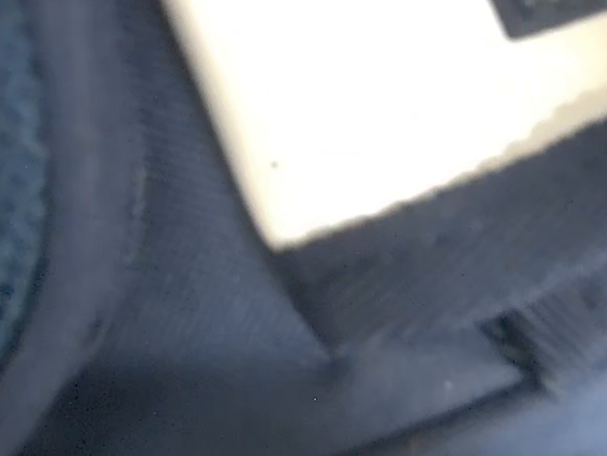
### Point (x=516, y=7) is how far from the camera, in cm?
The depth is 6.0 centimeters.

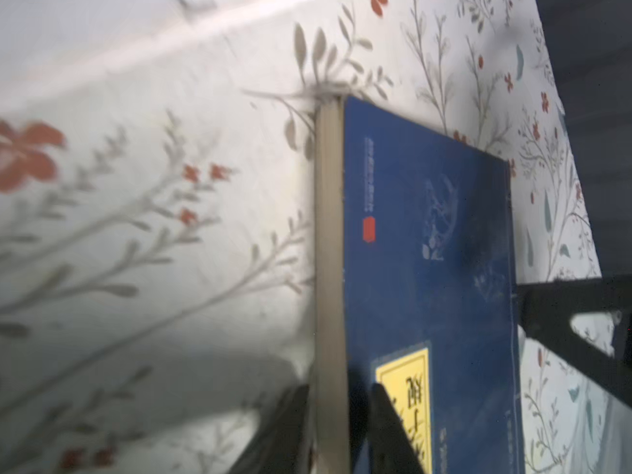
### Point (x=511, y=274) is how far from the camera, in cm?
The depth is 17.0 centimeters.

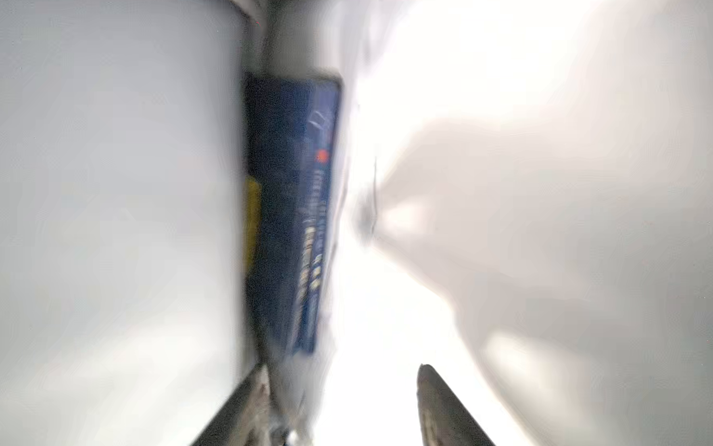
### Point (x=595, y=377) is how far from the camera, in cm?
The depth is 10.0 centimeters.

